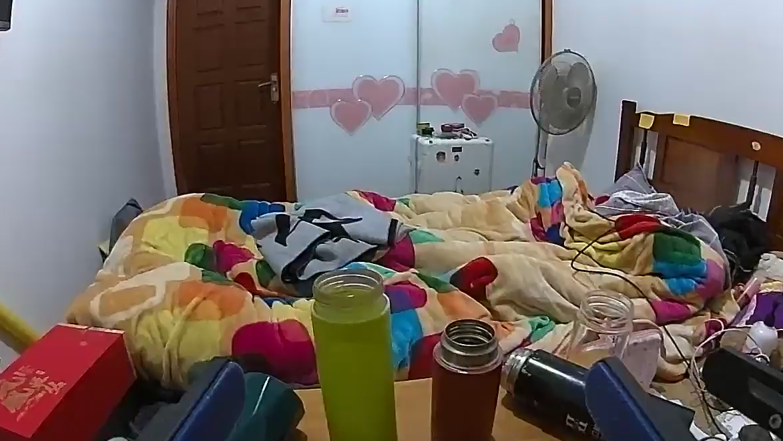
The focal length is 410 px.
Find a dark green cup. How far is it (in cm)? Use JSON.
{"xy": [258, 429], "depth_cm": 30.9}
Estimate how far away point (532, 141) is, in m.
2.424
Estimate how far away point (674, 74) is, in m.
1.324
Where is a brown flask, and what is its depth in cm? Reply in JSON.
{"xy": [464, 386], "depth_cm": 32.2}
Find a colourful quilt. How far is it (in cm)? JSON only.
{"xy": [416, 260], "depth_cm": 92.2}
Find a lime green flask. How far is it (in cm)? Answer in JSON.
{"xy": [354, 367], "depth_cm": 30.1}
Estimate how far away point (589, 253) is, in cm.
94.4
